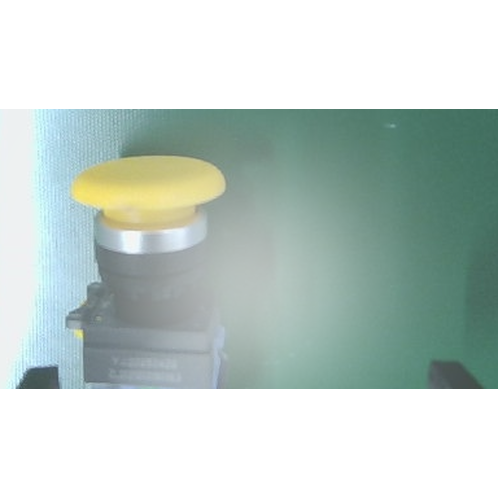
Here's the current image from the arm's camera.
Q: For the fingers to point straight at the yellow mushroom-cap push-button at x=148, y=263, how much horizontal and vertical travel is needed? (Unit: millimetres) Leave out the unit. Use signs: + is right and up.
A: (-23, +34)
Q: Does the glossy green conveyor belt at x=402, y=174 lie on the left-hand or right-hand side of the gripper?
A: right
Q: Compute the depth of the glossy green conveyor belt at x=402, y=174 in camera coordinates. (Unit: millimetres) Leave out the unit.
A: 166
